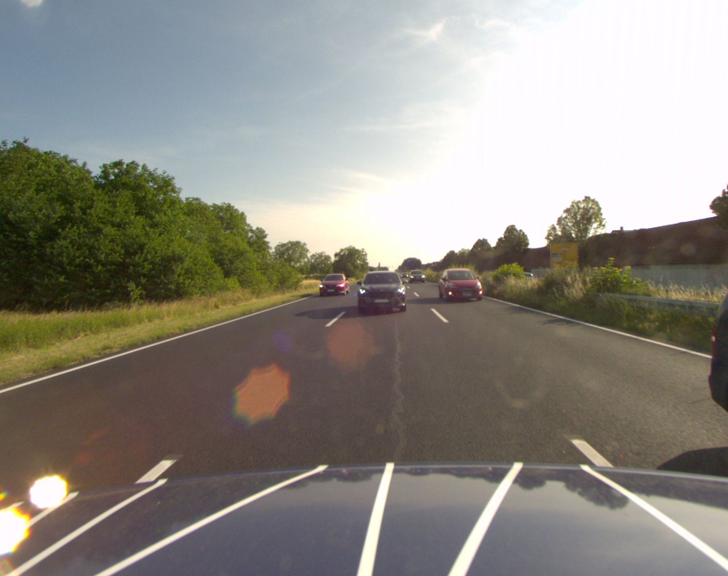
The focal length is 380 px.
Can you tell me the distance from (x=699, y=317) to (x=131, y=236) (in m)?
28.7

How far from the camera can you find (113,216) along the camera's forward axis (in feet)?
86.3

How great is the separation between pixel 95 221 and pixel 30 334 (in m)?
15.5

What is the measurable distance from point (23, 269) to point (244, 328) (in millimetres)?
19203

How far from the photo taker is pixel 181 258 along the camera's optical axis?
26583mm

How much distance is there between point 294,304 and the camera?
68.8 feet

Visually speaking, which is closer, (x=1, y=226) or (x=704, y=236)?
(x=1, y=226)

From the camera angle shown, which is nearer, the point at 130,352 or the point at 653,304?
the point at 653,304

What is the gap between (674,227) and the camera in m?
35.0

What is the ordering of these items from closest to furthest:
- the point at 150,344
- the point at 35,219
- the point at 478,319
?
the point at 150,344 < the point at 478,319 < the point at 35,219

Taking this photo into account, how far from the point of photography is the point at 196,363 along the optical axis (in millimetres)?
7690

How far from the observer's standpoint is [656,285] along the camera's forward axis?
374 cm

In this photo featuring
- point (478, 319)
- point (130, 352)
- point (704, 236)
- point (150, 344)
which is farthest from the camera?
point (704, 236)

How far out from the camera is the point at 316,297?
2618 centimetres

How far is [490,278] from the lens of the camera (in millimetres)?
23304

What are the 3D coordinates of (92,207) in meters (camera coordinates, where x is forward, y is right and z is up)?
(25.86, -17.52, 5.26)

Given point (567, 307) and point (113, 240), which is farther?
point (113, 240)

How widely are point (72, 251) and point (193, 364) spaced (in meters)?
20.6

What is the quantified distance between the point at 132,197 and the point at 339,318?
23220 mm

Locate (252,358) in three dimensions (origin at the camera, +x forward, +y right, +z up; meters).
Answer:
(7.97, -2.23, -1.42)

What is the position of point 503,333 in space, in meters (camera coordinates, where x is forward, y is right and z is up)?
(9.52, 3.61, -1.15)

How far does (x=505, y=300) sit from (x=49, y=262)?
86.9 feet

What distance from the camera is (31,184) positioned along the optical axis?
25800 millimetres
